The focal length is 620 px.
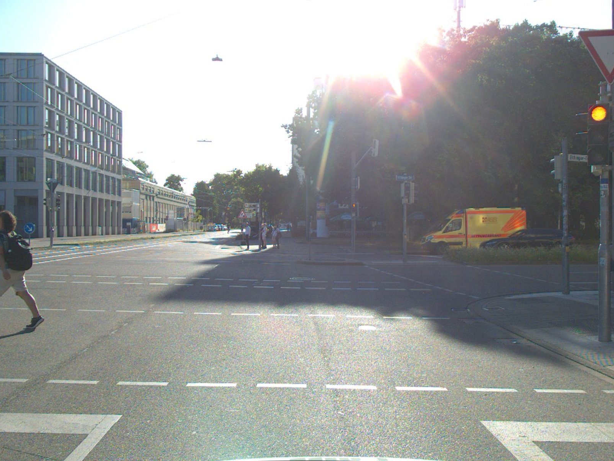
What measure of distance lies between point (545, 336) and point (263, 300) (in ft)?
19.8

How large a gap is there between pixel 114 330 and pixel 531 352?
5.87m

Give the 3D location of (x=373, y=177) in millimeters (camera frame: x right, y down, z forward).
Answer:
(4787, -3635, 44661)

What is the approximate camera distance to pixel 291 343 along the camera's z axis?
8.41 m

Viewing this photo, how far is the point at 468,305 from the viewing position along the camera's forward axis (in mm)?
13105

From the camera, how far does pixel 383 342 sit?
879 centimetres

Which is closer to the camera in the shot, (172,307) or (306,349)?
(306,349)

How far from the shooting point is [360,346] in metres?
8.52

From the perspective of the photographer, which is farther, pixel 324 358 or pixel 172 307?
pixel 172 307

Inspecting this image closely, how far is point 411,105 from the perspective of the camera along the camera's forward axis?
4373cm

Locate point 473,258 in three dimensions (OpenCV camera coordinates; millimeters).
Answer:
(6603, 1049, 24579)

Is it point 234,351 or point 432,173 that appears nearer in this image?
point 234,351

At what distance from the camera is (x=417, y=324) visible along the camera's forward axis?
34.3 ft

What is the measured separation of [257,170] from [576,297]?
63.8m

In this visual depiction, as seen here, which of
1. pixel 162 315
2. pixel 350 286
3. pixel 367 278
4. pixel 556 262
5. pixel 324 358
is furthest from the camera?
pixel 556 262

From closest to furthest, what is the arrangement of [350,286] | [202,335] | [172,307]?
1. [202,335]
2. [172,307]
3. [350,286]

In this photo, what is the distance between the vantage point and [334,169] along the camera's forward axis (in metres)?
46.1

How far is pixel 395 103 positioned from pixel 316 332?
127 feet

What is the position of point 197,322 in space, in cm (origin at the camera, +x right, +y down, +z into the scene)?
(-180, 144, 1021)

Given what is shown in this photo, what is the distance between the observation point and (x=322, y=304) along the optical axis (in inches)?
510

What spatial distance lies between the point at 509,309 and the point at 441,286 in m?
4.81

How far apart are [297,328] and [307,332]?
503 mm

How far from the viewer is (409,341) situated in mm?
8897
